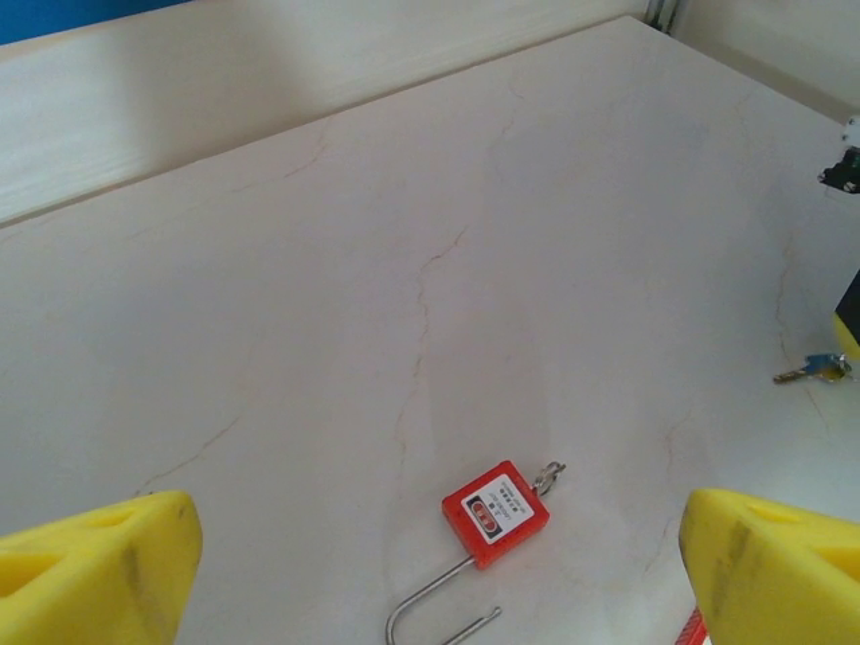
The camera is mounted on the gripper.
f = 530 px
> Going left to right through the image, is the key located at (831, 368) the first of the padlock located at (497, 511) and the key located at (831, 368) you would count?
No
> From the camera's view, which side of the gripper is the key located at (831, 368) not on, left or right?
Left
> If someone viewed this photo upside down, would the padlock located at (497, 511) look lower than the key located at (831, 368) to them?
No
